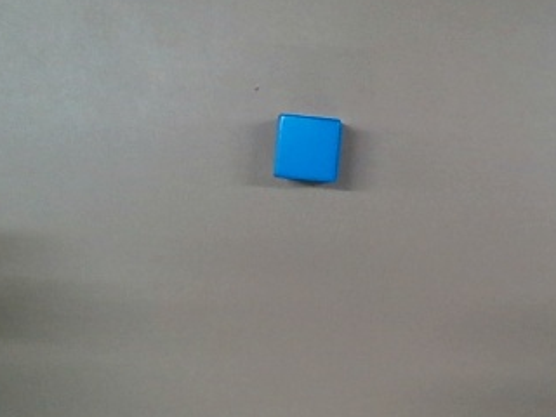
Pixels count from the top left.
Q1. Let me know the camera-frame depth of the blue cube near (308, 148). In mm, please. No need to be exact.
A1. Around 527 millimeters

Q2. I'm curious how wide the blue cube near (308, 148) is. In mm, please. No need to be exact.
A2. Around 49 millimeters

